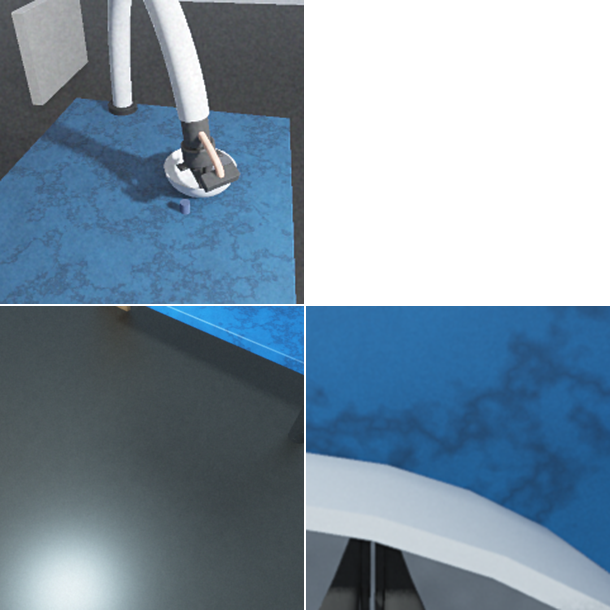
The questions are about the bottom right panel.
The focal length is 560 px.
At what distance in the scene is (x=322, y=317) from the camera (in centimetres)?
10.3

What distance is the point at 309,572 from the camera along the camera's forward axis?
5.03 inches

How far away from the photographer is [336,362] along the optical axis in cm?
10.7

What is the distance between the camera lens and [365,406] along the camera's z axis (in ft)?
0.368

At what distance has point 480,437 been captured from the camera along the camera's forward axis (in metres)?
0.116

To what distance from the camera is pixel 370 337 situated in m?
0.105

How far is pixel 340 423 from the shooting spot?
0.374 feet

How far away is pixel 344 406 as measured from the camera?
0.368ft

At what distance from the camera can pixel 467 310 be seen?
0.103m
